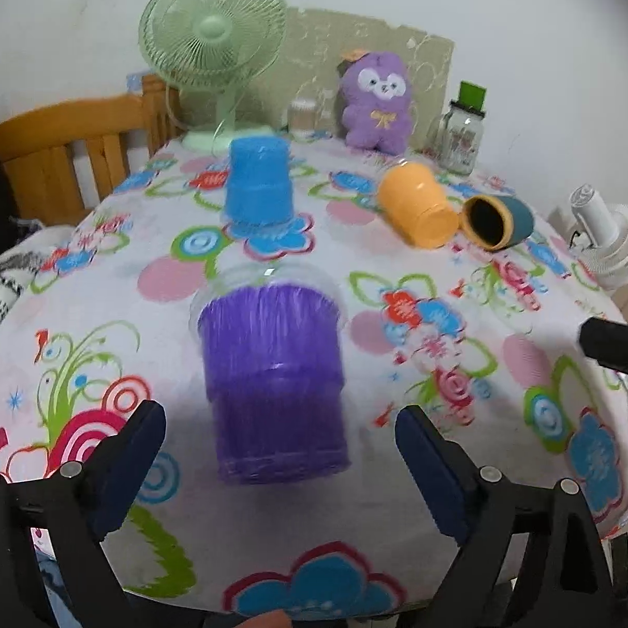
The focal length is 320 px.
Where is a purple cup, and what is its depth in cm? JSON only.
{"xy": [270, 339], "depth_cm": 11.6}
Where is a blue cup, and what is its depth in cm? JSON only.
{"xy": [259, 185], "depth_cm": 25.9}
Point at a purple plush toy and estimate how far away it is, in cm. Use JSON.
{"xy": [377, 120], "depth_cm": 47.6}
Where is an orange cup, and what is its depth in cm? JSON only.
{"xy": [411, 197], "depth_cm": 26.7}
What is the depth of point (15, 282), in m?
0.35
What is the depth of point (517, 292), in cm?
25.1
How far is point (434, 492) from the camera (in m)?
0.07
